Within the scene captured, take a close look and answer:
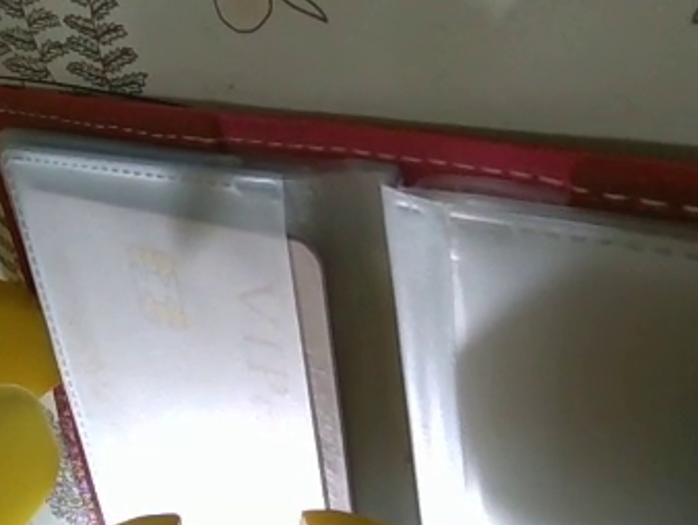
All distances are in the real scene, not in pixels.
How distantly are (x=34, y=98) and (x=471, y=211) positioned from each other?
0.246 ft

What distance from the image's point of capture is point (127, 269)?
11.1cm

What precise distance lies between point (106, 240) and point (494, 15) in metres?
0.063

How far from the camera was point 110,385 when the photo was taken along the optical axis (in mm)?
127

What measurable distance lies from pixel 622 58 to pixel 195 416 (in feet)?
0.252

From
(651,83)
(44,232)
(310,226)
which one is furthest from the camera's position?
(44,232)

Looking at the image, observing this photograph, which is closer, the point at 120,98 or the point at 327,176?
the point at 327,176

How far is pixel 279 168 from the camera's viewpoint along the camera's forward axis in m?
0.091

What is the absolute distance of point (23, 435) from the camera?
0.347 ft

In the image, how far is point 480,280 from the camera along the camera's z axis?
8.2 centimetres

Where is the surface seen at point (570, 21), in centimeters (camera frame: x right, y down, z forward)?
(1.8, -2.0, 7.0)

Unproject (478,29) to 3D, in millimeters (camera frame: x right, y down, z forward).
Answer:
(12, -21, 75)

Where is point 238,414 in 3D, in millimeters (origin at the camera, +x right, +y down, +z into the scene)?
(-15, 21, 112)

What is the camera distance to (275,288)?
0.096 meters

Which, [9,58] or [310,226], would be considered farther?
[9,58]

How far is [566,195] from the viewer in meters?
0.075

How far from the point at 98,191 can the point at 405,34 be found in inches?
1.99

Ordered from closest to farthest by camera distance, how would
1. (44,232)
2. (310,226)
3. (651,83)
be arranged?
1. (651,83)
2. (310,226)
3. (44,232)

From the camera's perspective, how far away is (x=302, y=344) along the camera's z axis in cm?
9.8

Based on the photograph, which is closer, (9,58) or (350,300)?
(350,300)

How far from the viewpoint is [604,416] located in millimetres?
81

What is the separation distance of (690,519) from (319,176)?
0.049m

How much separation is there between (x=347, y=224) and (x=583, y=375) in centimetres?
2.8
